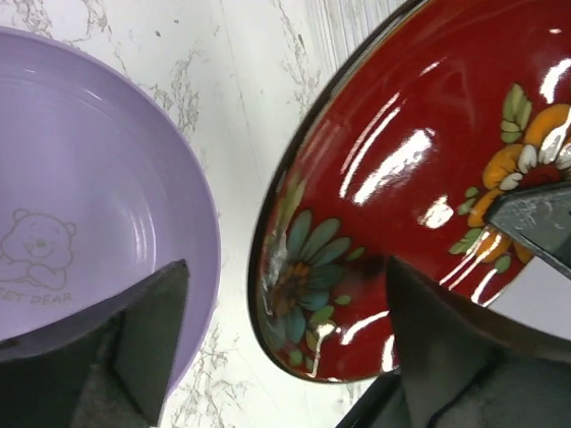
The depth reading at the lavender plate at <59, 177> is 210 mm.
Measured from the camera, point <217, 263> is 253 mm away.
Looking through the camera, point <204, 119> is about 298 mm away.
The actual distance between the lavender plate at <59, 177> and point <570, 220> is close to 247 mm.
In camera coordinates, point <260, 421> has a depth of 303 mm.
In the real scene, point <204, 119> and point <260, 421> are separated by 234 mm, point to point.
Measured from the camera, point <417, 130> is 121 mm away.
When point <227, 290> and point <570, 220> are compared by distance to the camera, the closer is point <570, 220>.
